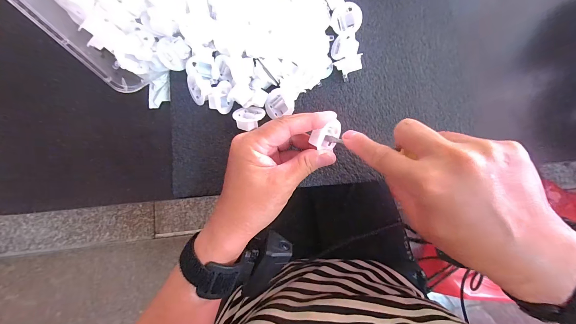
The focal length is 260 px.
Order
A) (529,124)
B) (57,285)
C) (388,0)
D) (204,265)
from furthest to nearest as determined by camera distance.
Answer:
(57,285) > (529,124) > (388,0) > (204,265)

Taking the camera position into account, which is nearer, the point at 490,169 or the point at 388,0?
the point at 490,169

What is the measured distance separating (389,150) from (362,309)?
8.04 inches

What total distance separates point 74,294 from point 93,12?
1056 millimetres

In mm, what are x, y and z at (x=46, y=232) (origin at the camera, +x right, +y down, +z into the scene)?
(-887, 259, 954)

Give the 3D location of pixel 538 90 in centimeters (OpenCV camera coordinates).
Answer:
(39.0, -11.2, 40.5)

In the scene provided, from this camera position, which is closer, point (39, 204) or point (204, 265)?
point (204, 265)

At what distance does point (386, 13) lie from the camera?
1.037 feet

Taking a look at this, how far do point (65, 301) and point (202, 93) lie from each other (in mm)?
1100

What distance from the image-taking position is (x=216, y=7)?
0.271 metres

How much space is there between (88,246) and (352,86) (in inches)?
43.55

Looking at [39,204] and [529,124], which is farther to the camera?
[529,124]

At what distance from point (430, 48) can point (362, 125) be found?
12.9 centimetres

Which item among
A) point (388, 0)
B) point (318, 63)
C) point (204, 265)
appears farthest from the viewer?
point (388, 0)

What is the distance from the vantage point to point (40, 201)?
30.5 cm

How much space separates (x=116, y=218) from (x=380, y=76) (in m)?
1.053

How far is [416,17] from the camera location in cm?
31.6

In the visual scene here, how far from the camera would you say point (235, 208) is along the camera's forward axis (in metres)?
0.216

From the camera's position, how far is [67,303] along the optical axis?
904 millimetres

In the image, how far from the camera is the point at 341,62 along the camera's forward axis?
0.288 metres

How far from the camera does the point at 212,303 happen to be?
24.3 cm

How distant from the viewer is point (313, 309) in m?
0.295

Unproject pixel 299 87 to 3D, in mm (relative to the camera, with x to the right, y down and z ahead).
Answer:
(12, -80, 280)
